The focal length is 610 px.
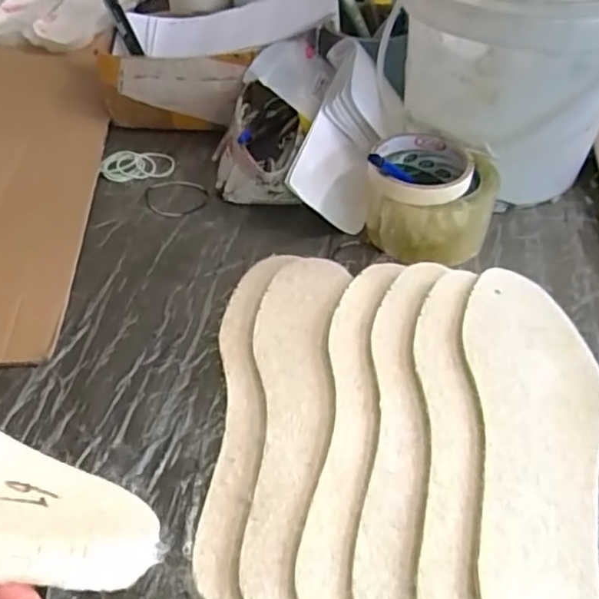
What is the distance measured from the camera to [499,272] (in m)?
0.491

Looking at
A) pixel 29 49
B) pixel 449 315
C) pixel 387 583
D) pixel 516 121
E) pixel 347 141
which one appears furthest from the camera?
pixel 29 49

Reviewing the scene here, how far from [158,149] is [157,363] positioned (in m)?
0.297

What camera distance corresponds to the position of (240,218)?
57.3 centimetres

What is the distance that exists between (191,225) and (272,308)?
14.7cm

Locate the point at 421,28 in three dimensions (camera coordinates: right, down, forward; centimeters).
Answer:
(10.1, -22.6, 49.9)

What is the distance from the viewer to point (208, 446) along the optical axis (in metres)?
0.399

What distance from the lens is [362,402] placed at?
0.406m

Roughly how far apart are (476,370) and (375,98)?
0.293m

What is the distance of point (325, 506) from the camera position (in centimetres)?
35.6

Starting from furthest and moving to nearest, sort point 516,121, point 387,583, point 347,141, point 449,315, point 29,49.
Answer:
point 29,49 → point 347,141 → point 516,121 → point 449,315 → point 387,583

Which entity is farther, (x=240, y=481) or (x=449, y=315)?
(x=449, y=315)

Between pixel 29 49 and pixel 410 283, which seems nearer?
pixel 410 283

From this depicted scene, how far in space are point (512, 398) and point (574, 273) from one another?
160 millimetres

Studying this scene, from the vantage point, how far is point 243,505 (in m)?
0.362

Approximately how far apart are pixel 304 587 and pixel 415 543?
6.6cm

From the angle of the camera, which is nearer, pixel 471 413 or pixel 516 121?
pixel 471 413

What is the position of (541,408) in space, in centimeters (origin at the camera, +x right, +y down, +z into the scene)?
(15.8, 7.1, 40.7)

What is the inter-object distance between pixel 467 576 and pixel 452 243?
27.3 centimetres

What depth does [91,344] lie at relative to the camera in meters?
0.463

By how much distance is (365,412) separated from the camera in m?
0.401

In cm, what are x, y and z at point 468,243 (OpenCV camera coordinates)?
(14.5, -4.9, 52.5)

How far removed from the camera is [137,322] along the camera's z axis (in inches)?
18.79
